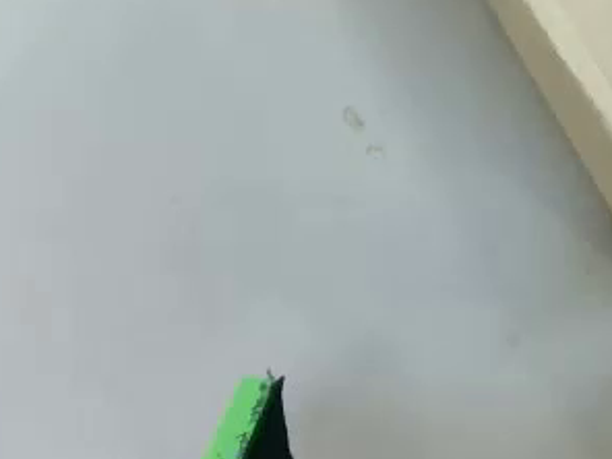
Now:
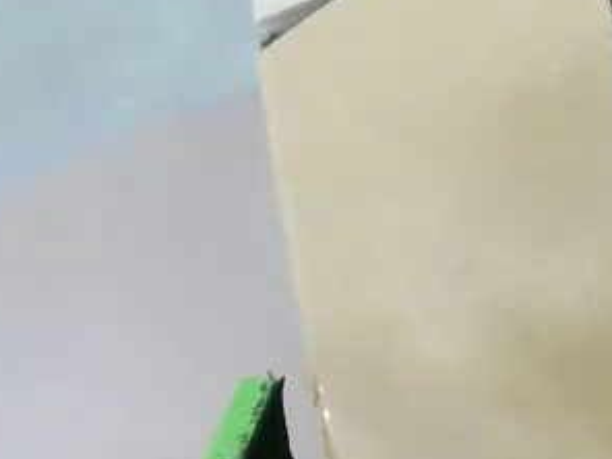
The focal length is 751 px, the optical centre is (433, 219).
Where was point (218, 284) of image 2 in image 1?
[127, 27]
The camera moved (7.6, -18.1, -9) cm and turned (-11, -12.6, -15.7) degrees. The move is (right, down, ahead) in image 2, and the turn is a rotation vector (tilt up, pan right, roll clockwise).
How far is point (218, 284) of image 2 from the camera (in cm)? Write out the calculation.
Match in image 1: (127, 27)
Lens distortion: too large to triangulate
Depth by eye ≈ 35.8 cm
